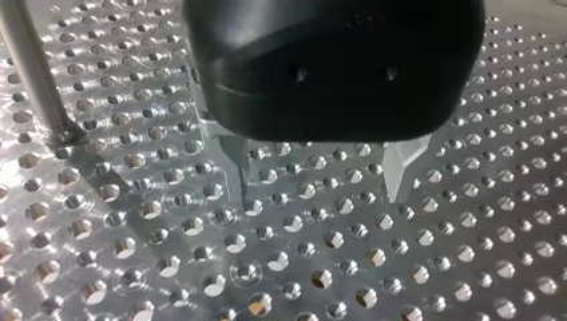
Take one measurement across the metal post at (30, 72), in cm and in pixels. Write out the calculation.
Actual size ≈ 1.2 cm
Endpoints: (20, 77), (48, 65)
Apparent size = √((48 − 20)² + (77 − 65)²) = 30 px
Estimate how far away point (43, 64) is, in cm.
16.3
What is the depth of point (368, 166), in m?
0.215
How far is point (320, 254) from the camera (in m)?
0.180
